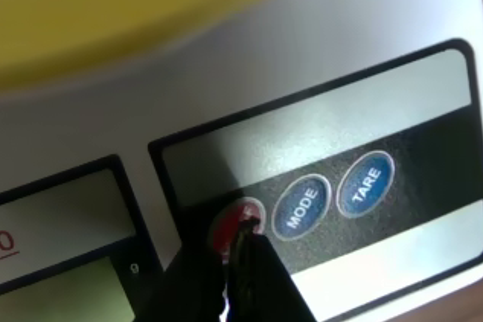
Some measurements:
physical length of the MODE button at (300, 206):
0.015 m
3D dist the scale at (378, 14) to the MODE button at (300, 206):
0.041 m
